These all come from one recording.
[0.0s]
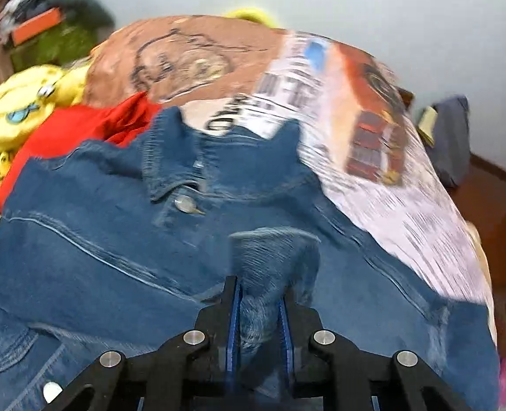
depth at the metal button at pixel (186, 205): 0.247 meters
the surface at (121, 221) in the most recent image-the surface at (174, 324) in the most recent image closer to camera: The surface at (174, 324) in the most recent image
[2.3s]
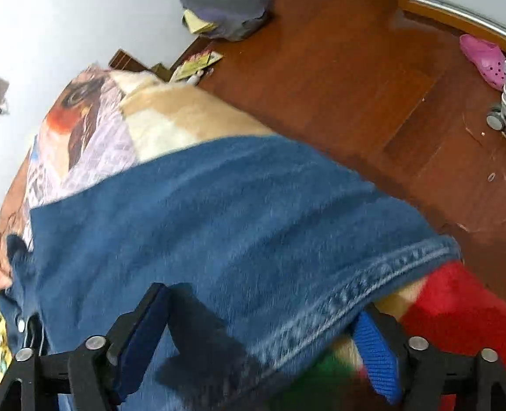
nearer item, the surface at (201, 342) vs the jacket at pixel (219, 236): The surface at (201, 342)
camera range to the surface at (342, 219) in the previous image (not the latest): 0.253 meters
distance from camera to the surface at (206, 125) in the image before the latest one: 0.355 meters
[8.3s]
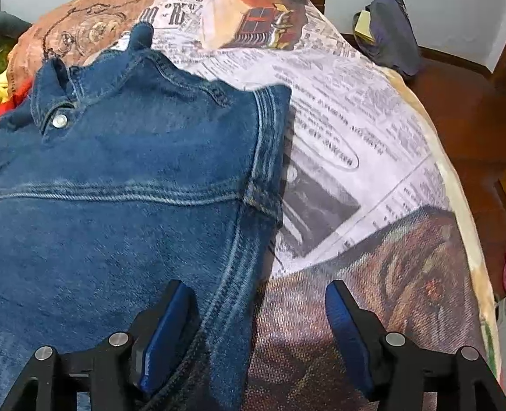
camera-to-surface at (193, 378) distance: 0.096 meters
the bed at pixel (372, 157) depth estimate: 0.175 meters
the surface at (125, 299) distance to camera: 0.110 meters
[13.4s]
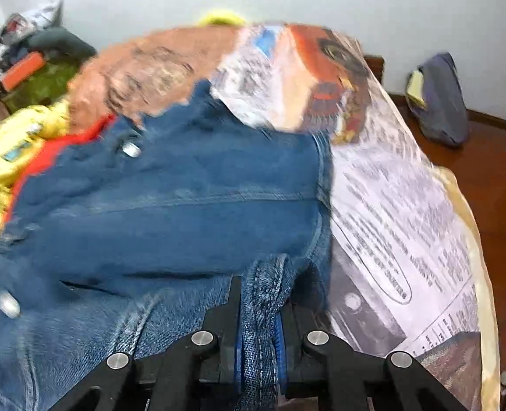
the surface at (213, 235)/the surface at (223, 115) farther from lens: The surface at (223, 115)
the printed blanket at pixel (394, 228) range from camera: 0.223 meters
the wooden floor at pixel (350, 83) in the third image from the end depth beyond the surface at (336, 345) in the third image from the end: 0.664 meters
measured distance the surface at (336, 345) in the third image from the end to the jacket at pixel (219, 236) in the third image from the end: 0.072 meters
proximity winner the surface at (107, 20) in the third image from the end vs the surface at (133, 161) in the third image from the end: The surface at (133, 161) in the third image from the end
